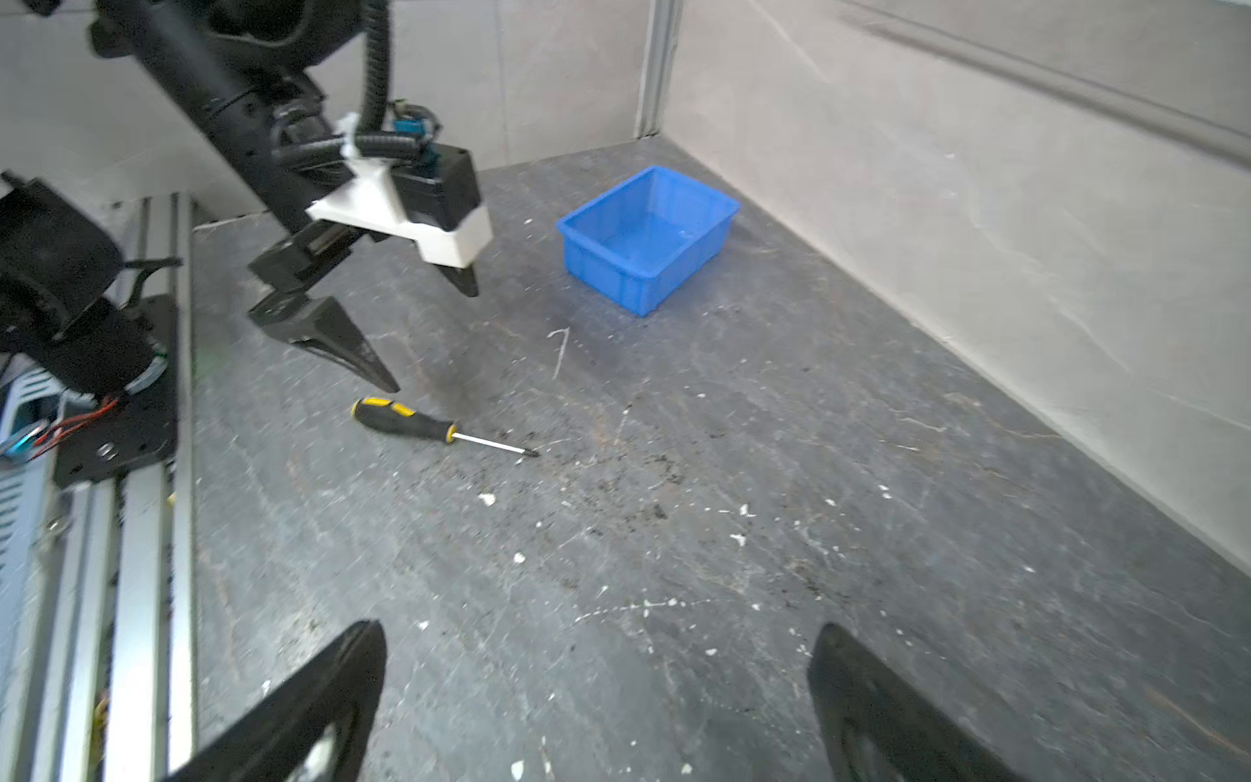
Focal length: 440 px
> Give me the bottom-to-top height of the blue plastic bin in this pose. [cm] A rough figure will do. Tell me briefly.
The blue plastic bin rises 6 centimetres from the floor.
